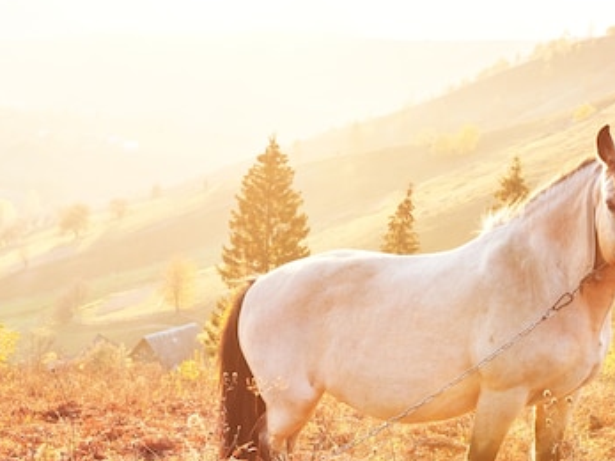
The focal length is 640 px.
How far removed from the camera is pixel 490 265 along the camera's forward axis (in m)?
5.41

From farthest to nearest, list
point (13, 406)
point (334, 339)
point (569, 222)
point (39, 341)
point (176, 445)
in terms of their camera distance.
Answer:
1. point (39, 341)
2. point (13, 406)
3. point (176, 445)
4. point (334, 339)
5. point (569, 222)

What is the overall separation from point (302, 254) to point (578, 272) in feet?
110

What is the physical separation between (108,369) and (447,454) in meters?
16.2

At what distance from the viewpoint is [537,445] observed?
18.5ft

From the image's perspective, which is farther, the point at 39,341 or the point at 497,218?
the point at 39,341

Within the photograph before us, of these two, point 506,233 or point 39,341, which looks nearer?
point 506,233

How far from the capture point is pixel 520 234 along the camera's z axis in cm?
540

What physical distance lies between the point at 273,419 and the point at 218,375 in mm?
1087

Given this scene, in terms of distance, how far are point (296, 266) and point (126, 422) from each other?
5366 millimetres

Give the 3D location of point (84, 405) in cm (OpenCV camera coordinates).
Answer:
(-389, 309, 1173)

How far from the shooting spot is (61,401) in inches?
472

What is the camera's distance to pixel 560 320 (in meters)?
4.98

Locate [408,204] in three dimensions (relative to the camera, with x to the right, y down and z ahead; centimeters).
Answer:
(572, -143, 3560)

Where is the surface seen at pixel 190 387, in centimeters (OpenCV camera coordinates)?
(-264, 361, 1498)

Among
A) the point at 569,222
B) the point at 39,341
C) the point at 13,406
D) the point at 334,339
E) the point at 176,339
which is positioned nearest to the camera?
the point at 569,222

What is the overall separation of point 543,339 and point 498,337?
354 millimetres

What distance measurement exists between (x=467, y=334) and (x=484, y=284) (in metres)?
0.45

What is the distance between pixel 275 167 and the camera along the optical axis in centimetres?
3992

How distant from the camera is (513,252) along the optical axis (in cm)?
536

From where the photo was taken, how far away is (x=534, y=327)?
4.96 meters

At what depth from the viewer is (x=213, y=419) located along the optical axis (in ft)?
33.3

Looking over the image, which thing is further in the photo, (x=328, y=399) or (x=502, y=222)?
(x=328, y=399)
